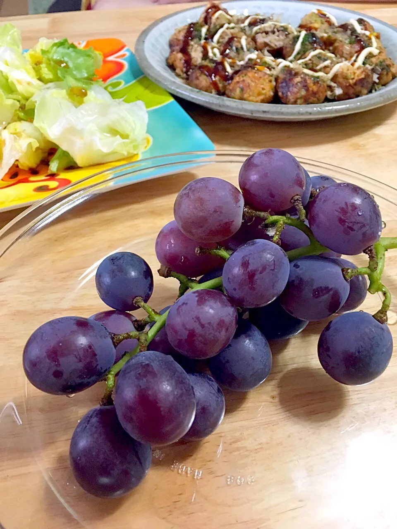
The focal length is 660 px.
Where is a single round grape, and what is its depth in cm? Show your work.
Location: (67, 355)
Opposite edges: (24, 368), (111, 340)
Apparent span = √((111 − 24)² + (368 − 340)²) = 91 px
True span ≈ 2.9 cm
Distance = focal length × true span / apparent span = 660 × 2.9 / 91 = 21.0 cm
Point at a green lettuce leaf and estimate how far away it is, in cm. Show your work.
Location: (92, 125)
Opposite edges: (35, 113), (145, 137)
Apparent span = √((145 − 35)² + (137 − 113)²) = 113 px
True span ≈ 5.9 cm
Distance = focal length × true span / apparent span = 660 × 5.9 / 113 = 34.5 cm
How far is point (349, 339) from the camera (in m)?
0.232
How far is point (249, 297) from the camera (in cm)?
22.0
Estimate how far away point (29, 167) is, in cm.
34.9
